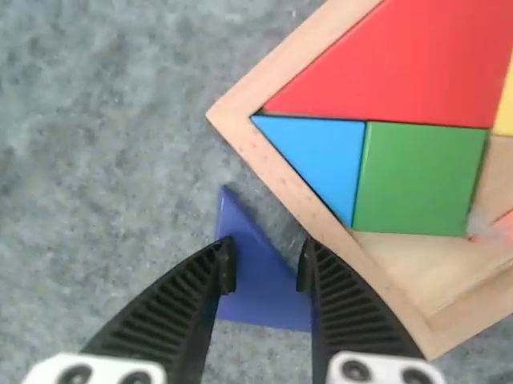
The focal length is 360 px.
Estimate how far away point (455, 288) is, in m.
0.133
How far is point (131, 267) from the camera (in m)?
0.135
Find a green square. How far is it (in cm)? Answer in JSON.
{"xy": [419, 170], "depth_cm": 11.5}
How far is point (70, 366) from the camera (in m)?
0.073
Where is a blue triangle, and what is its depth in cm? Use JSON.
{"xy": [266, 299], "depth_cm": 13.4}
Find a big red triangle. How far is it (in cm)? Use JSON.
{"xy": [422, 60], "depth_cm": 10.7}
